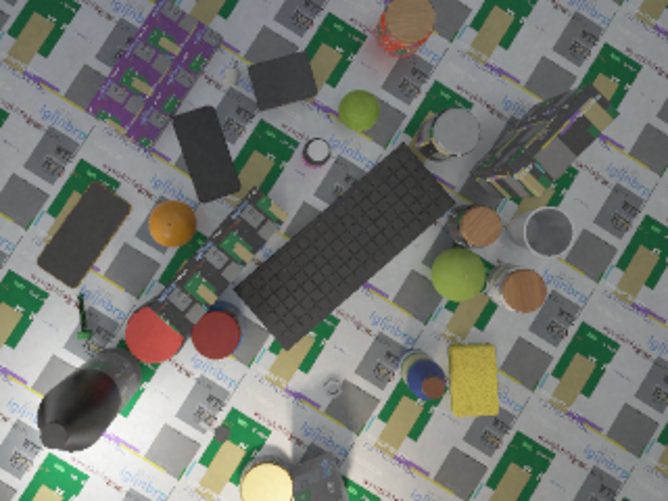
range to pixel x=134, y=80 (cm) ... 113.5
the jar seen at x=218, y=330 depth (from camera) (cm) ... 109.8
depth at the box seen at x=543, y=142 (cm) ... 99.6
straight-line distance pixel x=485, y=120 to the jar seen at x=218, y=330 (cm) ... 54.0
